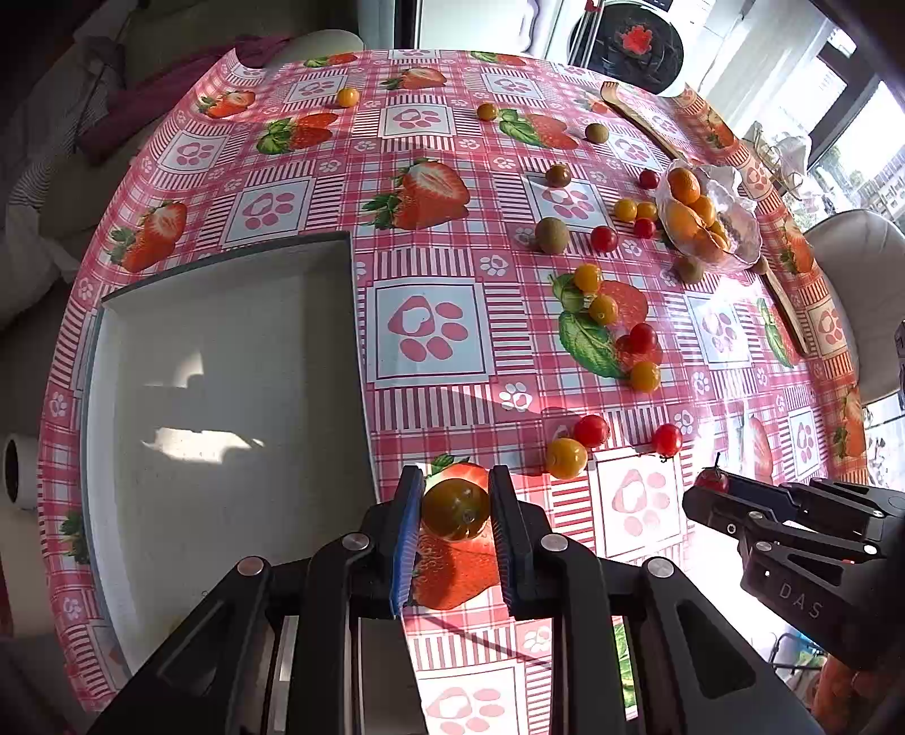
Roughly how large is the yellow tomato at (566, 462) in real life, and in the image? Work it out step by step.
Real size ≈ 2.3 cm
Edge pixels: (566, 437), (566, 479)
Size in the image = 479 − 437 = 42 px
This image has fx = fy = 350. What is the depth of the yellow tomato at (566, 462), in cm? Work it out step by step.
Distance = focal length × real size / size in the image = 350 × 2.3 / 42 = 19.2 cm
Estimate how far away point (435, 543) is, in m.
0.179
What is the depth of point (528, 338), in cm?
21.9
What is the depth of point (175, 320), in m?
0.191
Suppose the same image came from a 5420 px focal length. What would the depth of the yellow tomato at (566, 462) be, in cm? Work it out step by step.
Distance = focal length × real size / size in the image = 5420 × 2.3 / 42 = 296.8 cm
